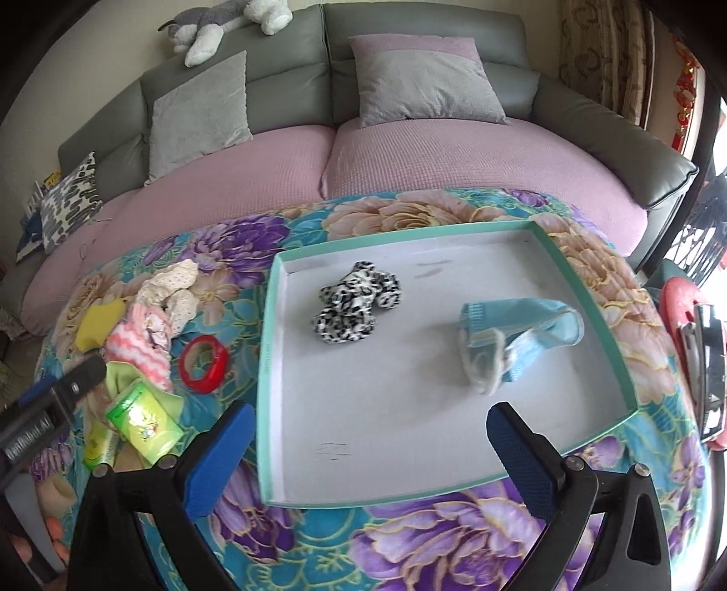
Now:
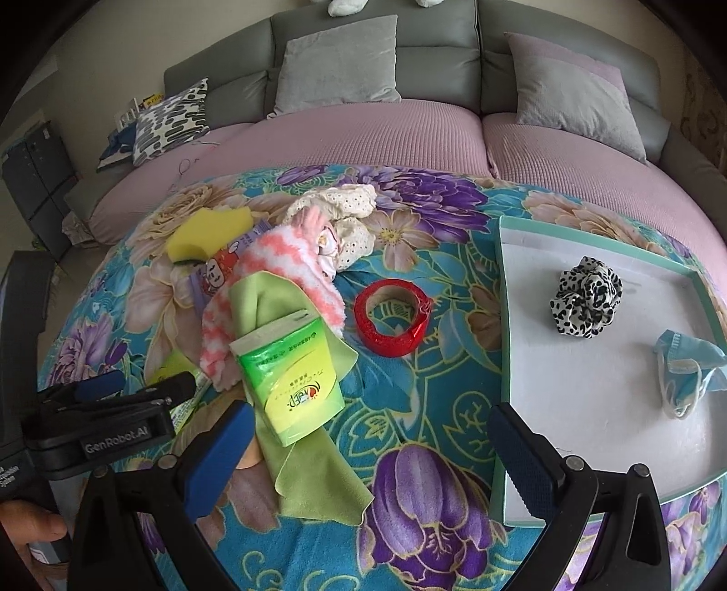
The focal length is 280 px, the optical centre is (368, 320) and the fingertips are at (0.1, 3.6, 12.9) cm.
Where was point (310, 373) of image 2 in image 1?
[148, 416]
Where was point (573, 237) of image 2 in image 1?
[356, 245]
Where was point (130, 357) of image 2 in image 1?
[74, 432]
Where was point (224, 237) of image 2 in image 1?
[107, 327]
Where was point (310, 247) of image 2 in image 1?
[137, 334]
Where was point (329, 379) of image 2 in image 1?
[162, 417]
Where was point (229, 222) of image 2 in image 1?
[109, 313]
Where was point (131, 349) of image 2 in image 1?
[73, 426]
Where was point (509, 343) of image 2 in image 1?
[263, 369]
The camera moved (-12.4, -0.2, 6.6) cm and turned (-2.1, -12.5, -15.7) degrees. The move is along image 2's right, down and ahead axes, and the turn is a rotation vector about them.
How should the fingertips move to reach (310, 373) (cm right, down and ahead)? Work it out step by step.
Same point in image 1: (148, 416)
Lens distortion: too large to triangulate
Depth by eye ~ 13.8 cm
Right of the camera = (x - centre x) * depth / focal length = (310 - 368) * 13.8 / 280 = -2.9 cm
Down from the camera = (y - centre y) * depth / focal length = (373 - 320) * 13.8 / 280 = 2.6 cm
Offset = (right, down, depth) - fingertips = (-2.9, 2.6, 13.8) - (0.1, 3.6, 12.9) = (-3.0, -1.0, 0.9) cm
Would closing now pinch that exact spot? maybe
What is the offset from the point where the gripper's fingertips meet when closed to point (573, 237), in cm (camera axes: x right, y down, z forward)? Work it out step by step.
Same point in image 1: (356, 245)
Lens distortion: too large to triangulate
Depth by eye ~ 19.9 cm
Right of the camera ~ 18.9 cm
Down from the camera ~ -7.7 cm
Offset = (right, down, depth) - fingertips = (18.9, -7.7, 19.9) - (0.1, 3.6, 12.9) = (18.8, -11.3, 7.0) cm
Would closing now pinch that exact spot? no
